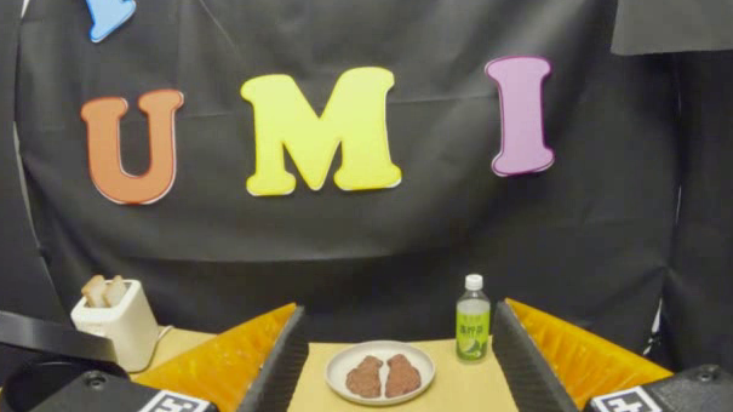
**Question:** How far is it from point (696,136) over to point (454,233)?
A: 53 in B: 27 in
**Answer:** B

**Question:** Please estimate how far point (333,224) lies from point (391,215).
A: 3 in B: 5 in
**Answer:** B

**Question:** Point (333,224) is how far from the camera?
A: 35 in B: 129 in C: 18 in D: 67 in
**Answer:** A

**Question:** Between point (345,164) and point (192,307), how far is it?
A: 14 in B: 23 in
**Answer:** B

